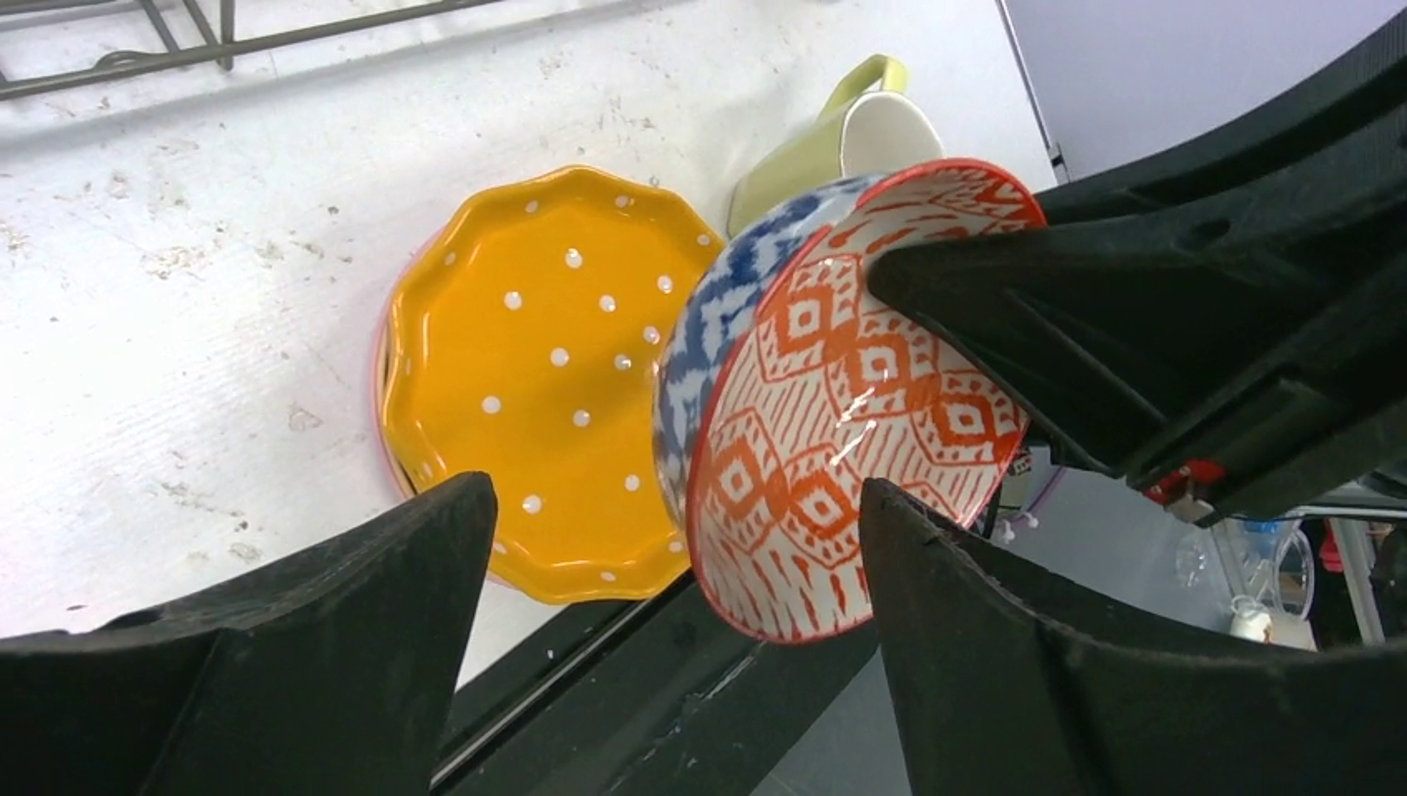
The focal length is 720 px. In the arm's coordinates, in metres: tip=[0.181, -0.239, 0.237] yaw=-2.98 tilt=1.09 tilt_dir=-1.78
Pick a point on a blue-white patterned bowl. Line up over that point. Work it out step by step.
Blue-white patterned bowl: pixel (715, 322)
Where the gripper would land: (675, 488)
Gap right in the picture ≈ -0.005 m (as if seen from straight overhead; perspective puts the point's pixel right of the landing spot)
Gap up in the picture ≈ 0.030 m
Picture right, in the arm's axes = (cos(yaw), sin(yaw)) = (cos(-2.98), sin(-2.98)) = (-0.987, -0.161)
Picture up, in the arm's axes = (-sin(yaw), cos(yaw)) = (0.161, -0.987)
Move = gap right * picture right + gap up * picture up = -0.005 * (-0.987, -0.161) + 0.030 * (0.161, -0.987) = (0.010, -0.029) m
New position = tip + move = (0.181, -0.239) + (0.010, -0.029) = (0.191, -0.268) m
Length of the move = sqrt(0.010^2 + (-0.029)^2) = 0.031 m
Lined up already (within 0.02 m)? 0.031 >= 0.02, so no
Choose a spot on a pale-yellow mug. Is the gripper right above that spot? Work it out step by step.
Pale-yellow mug: pixel (871, 136)
Where the gripper would land: (675, 488)
Gap right in the picture ≈ 0.197 m
Gap up in the picture ≈ 0.179 m
Picture right, in the arm's axes = (cos(yaw), sin(yaw)) = (cos(-2.98), sin(-2.98)) = (-0.987, -0.161)
Picture up, in the arm's axes = (-sin(yaw), cos(yaw)) = (0.161, -0.987)
Move = gap right * picture right + gap up * picture up = 0.197 * (-0.987, -0.161) + 0.179 * (0.161, -0.987) = (-0.166, -0.208) m
New position = tip + move = (0.181, -0.239) + (-0.166, -0.208) = (0.015, -0.447) m
Length of the move = sqrt((-0.166)^2 + (-0.208)^2) = 0.266 m
Lined up (within 0.02 m)? 0.266 >= 0.02, so no
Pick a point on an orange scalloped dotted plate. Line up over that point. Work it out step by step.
Orange scalloped dotted plate: pixel (540, 297)
Where the gripper would land: (675, 488)
Gap right in the picture ≈ 0.039 m (as if seen from straight overhead; perspective puts the point's pixel left of the landing spot)
Gap up in the picture ≈ 0.081 m
Picture right, in the arm's axes = (cos(yaw), sin(yaw)) = (cos(-2.98), sin(-2.98)) = (-0.987, -0.161)
Picture up, in the arm's axes = (-sin(yaw), cos(yaw)) = (0.161, -0.987)
Move = gap right * picture right + gap up * picture up = 0.039 * (-0.987, -0.161) + 0.081 * (0.161, -0.987) = (-0.025, -0.086) m
New position = tip + move = (0.181, -0.239) + (-0.025, -0.086) = (0.156, -0.325) m
Length of the move = sqrt((-0.025)^2 + (-0.086)^2) = 0.090 m
Lined up already (within 0.02 m)? 0.090 >= 0.02, so no
